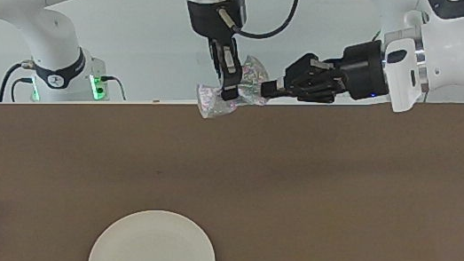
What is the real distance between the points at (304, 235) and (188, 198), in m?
0.24
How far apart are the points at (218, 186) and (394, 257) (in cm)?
36.8
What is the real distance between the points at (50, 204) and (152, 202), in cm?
20.0
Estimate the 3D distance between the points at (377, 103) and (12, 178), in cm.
88.4
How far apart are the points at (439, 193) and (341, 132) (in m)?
0.25
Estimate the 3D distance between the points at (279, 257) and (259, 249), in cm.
4.0
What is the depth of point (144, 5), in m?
1.75
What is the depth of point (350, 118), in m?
1.23
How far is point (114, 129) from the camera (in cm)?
119.7
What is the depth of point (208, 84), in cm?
81.4
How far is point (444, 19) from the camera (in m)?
0.69
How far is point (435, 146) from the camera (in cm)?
118.0
